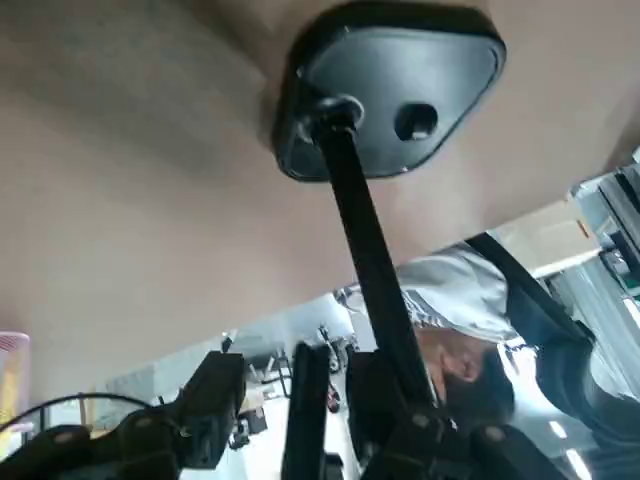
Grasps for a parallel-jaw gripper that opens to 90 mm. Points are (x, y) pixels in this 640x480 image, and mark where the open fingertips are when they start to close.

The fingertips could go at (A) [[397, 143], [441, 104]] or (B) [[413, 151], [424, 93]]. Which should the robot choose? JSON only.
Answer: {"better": "B", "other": "slips"}

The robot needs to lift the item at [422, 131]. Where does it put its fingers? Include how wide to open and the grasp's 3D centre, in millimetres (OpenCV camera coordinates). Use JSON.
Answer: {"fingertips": [[418, 105], [418, 141]], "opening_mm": 37, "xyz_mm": [59, -74, 240]}

